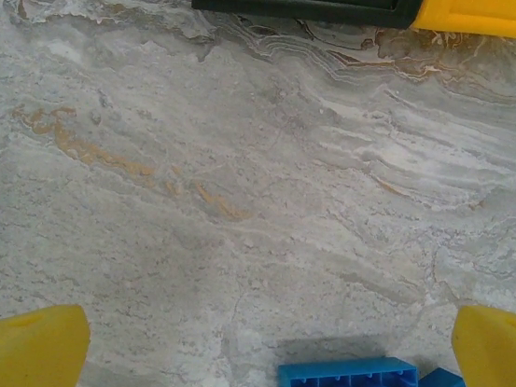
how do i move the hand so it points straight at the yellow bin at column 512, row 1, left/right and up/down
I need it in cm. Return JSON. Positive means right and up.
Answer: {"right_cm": 13.5, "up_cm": 7.9}
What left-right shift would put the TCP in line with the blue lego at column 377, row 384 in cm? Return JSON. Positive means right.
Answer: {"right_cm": 5.2}
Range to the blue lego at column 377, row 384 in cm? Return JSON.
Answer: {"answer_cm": 17.3}
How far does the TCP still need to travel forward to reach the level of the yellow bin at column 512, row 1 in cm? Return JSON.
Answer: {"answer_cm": 16.1}
